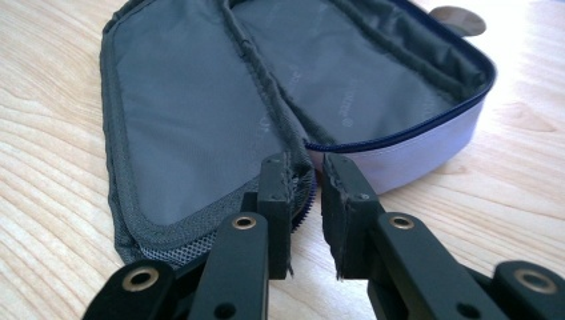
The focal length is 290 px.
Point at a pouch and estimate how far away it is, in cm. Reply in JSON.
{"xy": [244, 80], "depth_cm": 19.7}
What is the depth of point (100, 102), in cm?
20.1
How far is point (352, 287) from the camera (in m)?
0.135
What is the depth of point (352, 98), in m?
0.198
